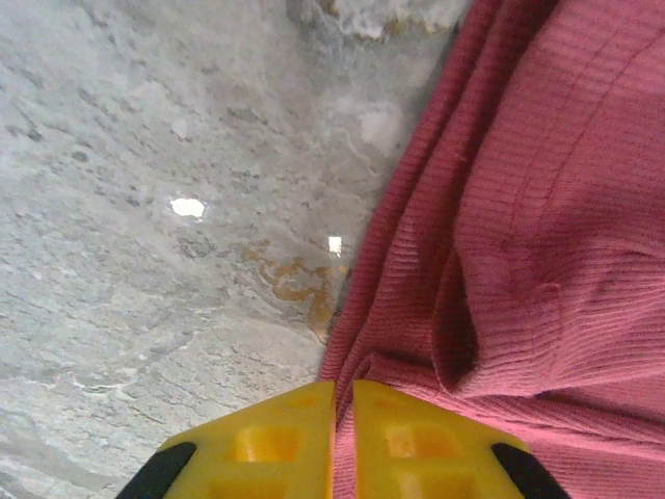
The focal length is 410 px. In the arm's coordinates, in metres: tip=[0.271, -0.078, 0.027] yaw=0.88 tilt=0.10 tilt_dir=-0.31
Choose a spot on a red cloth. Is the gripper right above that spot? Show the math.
Red cloth: at (506, 300)
Spot straight below the gripper: (341, 359)
Gap right in the image ≈ 0.031 m
Gap up in the image ≈ 0.030 m
Image right, in the arm's axes = (cos(yaw), sin(yaw)) = (cos(0.88), sin(0.88)) = (0.637, 0.771)
Image up, in the arm's axes = (-sin(yaw), cos(yaw)) = (-0.771, 0.637)
Move = gap right × image right + gap up × image up = 0.031 × (0.637, 0.771) + 0.030 × (-0.771, 0.637) = (-0.003, 0.043) m
Goal = tip + move = (0.271, -0.078) + (-0.003, 0.043) = (0.268, -0.035) m
Distance to move = √((-0.003)² + 0.043²) = 0.043 m
Lined up (within 0.02 m)? 0.043 ≥ 0.02, so no
